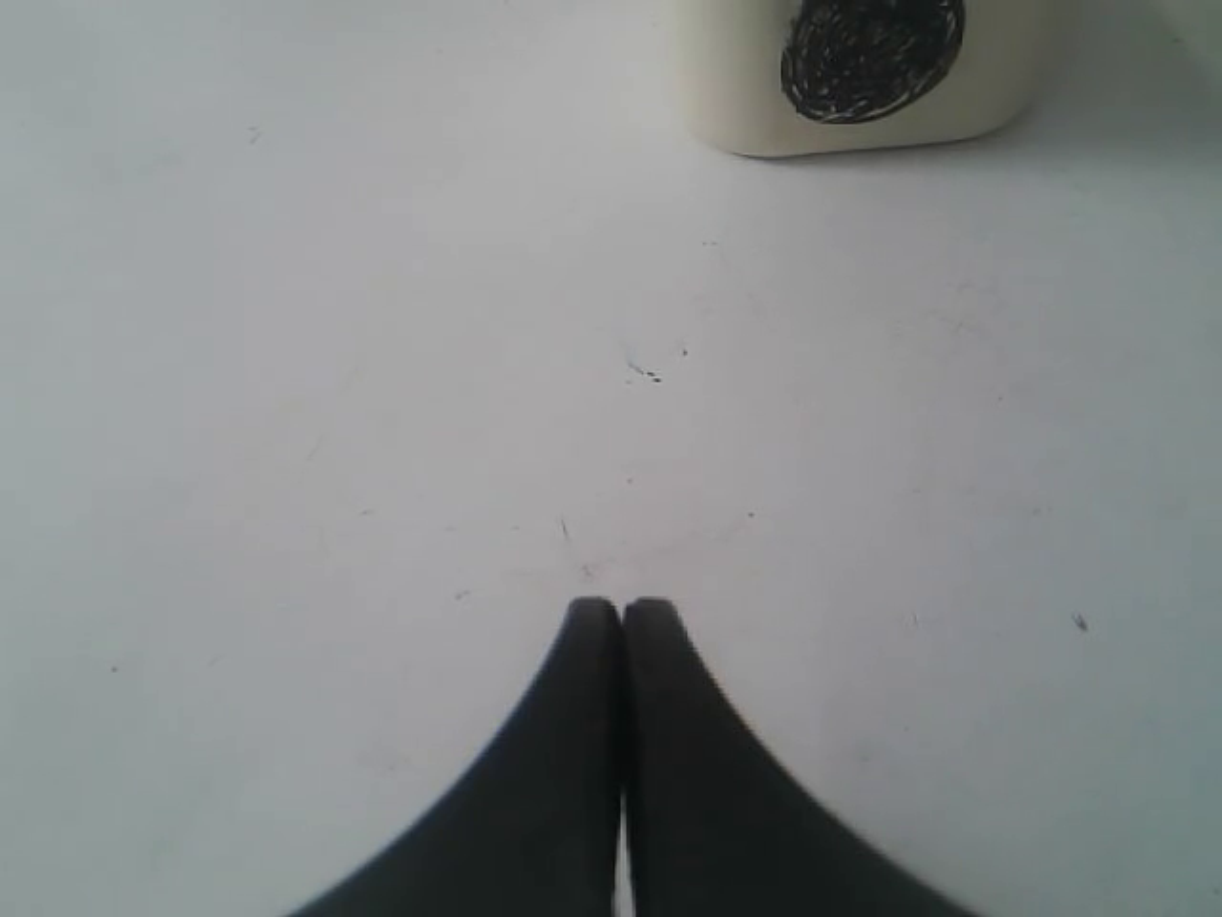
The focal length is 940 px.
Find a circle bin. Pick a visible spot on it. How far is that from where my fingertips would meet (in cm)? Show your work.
Where the fingertips would meet: pixel (620, 666), depth ≈ 12.0 cm
Circle bin: pixel (869, 65), depth ≈ 36.7 cm
Ahead = object depth − fingertip depth = 36.7 − 12.0 = 24.7 cm
Right of the fingertips ≈ 10.0 cm
Down from the fingertips ≈ -16.7 cm
Distance = √(ahead² + right² + down²) = √(24.7² + 10.0² + (-16.7)²) = 31.4 cm
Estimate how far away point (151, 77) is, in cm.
51.3
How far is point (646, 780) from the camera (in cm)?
7.9
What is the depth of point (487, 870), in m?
0.064
